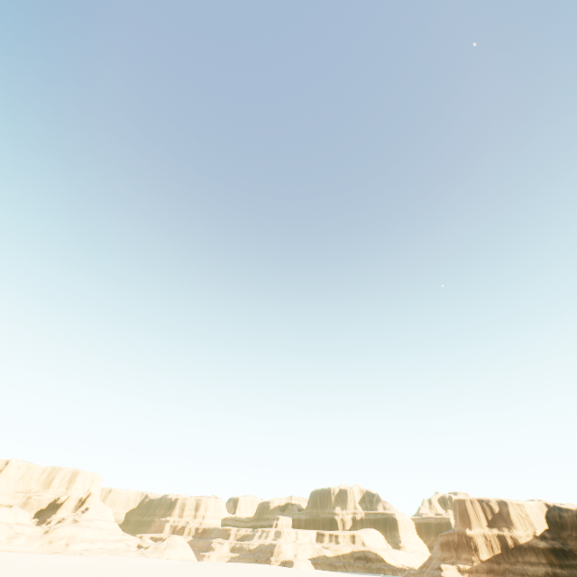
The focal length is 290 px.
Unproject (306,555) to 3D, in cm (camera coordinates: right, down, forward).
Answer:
(444, 6752, 7288)

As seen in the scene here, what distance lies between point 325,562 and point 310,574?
49.5 ft

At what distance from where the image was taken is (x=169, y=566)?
199 feet

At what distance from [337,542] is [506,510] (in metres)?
43.2

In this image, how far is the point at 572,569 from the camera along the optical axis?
5500cm

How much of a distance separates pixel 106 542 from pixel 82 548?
28.7 ft

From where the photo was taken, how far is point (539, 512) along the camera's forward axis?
64500 mm

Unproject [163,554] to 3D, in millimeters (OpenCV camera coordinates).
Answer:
(-32190, 68448, 74375)

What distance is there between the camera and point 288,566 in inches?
2685

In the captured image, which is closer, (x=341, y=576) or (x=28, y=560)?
(x=28, y=560)

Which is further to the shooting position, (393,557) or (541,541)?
(393,557)

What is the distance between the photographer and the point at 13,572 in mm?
36625

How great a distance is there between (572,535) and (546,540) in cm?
671

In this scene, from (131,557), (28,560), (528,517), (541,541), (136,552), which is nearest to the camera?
(28,560)

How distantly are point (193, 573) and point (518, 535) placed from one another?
6542cm

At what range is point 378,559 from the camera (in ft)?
238

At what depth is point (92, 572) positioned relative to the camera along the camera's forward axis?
42.2m

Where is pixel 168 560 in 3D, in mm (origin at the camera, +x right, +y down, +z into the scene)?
(-29203, 65953, 70000)

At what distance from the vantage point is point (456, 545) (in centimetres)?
6272

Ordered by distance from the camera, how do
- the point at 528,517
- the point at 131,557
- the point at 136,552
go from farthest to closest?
the point at 136,552, the point at 131,557, the point at 528,517

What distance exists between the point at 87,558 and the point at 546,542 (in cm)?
9498

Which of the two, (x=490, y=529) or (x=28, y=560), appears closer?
(x=28, y=560)

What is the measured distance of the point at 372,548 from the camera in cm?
7569
